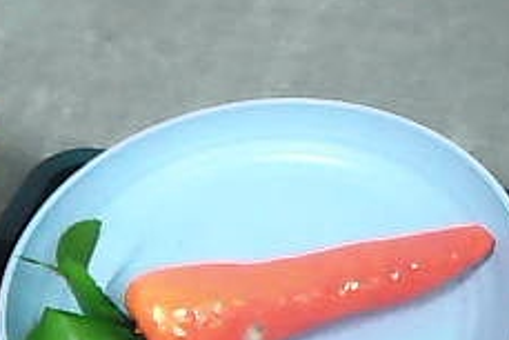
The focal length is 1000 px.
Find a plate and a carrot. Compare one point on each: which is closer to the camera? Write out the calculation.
Plate: pixel (270, 176), depth ≈ 43.6 cm
Carrot: pixel (190, 310), depth ≈ 34.6 cm
Comparison: 34.6 < 43.6
Closer: carrot
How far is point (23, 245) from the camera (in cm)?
39.6
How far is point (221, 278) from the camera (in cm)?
35.5
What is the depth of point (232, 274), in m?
0.36
